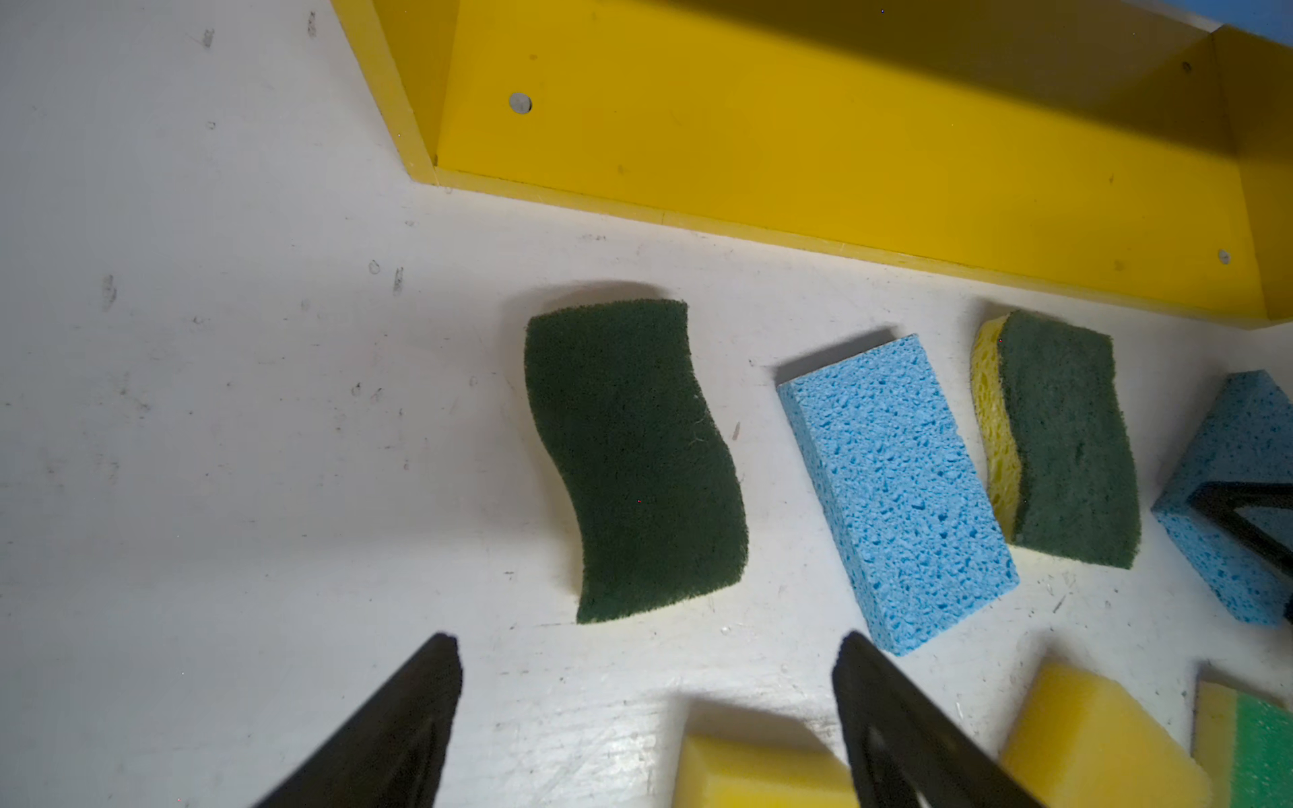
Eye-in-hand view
Which object has the greater depth, the green sponge at (630, 435) or the light blue sponge at (891, 469)? Answer: light blue sponge
width of the green sponge at (630, 435)? Report lengths in centimeters. Digits only. Answer: 6.5
